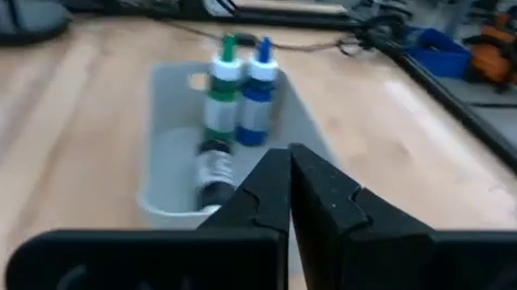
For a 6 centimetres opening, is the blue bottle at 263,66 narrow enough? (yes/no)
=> Yes.
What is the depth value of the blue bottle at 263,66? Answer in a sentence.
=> Looking through the camera, the blue bottle at 263,66 is about 33.3 centimetres away.
